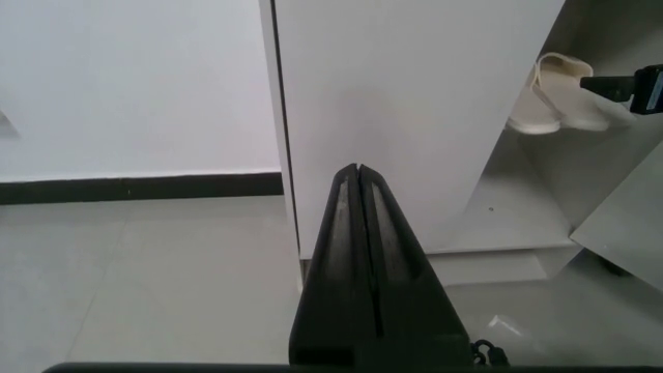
> What distance is the surface at x=250, y=291 from the camera at? Report lengths in cm. Format: JSON
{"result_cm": 52.0}
> How far does the camera sit from the surface at x=261, y=170? Report lengths in cm. Format: JSON
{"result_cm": 58.7}
> Compare the surface at x=388, y=144 with the cream slippers located at x=560, y=93: which one is closer to the camera? Format: JSON
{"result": "surface at x=388, y=144"}
> Could you estimate how far the surface at x=159, y=218 is from the camera? Report lengths in cm. Format: JSON
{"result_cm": 59.8}
> Tell me how far into the scene the surface at x=258, y=336 sits, measured from the camera. Report lengths in cm. Format: JSON
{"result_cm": 48.0}
